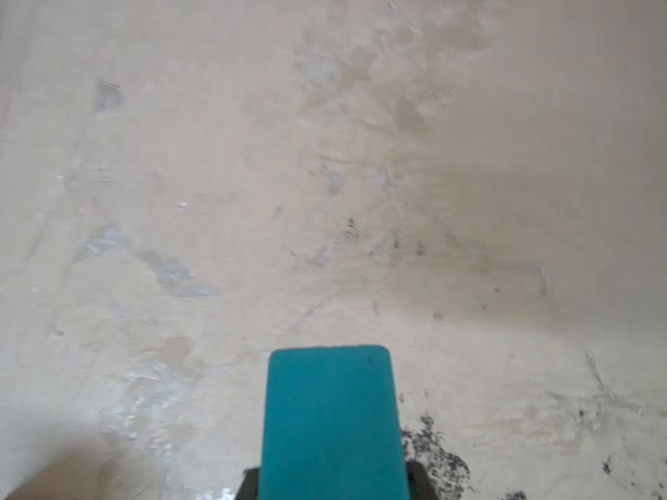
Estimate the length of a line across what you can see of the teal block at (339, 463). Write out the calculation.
Real size ≈ 2.9 cm
Opposite edges: (261, 466), (403, 461)
Size in the image = sqrt((403 - 261)^2 + (466 - 461)^2) = 142 px
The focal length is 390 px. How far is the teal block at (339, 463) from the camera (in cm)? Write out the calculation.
Distance = focal length * real size / size in the image = 390 * 2.9 / 142 = 8.0 cm
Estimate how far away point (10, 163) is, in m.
0.199
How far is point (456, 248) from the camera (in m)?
0.197
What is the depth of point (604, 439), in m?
0.189
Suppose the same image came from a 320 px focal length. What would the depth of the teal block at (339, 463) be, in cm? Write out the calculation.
Distance = focal length * real size / size in the image = 320 * 2.9 / 142 = 6.5 cm
